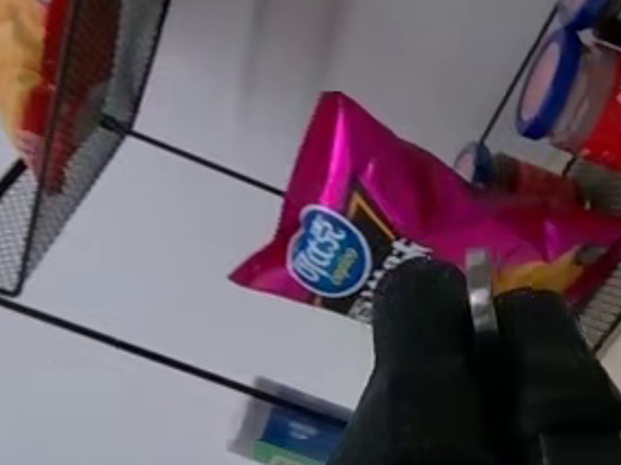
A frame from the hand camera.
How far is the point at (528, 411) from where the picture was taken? 6.8 centimeters.
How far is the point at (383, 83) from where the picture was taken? 62.2 centimeters.
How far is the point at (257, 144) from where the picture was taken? 67.3 centimeters.
